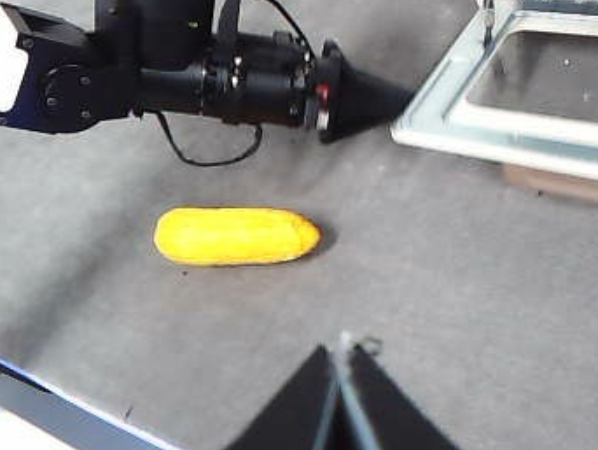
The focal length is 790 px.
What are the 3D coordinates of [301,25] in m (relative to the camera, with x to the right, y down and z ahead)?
(0.002, -0.184, 0.723)

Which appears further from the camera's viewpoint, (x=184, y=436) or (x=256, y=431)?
(x=184, y=436)

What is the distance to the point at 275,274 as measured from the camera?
23.11 inches

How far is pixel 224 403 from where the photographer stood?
0.546 metres

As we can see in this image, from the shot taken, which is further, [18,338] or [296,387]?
[18,338]

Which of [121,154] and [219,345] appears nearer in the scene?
[219,345]

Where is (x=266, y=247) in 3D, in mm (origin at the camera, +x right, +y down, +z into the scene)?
(-23, 16, 564)

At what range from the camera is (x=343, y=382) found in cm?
11.3

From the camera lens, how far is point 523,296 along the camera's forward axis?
497mm

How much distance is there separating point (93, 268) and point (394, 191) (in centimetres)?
26.2

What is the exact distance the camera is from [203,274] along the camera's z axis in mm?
615

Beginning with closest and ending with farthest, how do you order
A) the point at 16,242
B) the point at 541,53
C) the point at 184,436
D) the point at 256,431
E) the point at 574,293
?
the point at 256,431 → the point at 574,293 → the point at 184,436 → the point at 541,53 → the point at 16,242

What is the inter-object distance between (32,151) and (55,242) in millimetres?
128

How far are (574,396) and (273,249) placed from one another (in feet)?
0.739

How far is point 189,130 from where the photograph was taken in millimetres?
708

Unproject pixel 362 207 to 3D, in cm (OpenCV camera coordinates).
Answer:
(4.8, -1.3, 58.5)

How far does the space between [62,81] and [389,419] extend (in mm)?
410

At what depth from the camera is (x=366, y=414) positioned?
102 millimetres

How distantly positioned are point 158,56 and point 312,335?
21.2cm

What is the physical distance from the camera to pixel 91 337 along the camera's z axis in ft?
2.056

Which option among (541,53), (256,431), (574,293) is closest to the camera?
(256,431)

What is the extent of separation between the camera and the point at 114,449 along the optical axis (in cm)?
57.0

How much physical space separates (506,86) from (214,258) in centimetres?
25.5
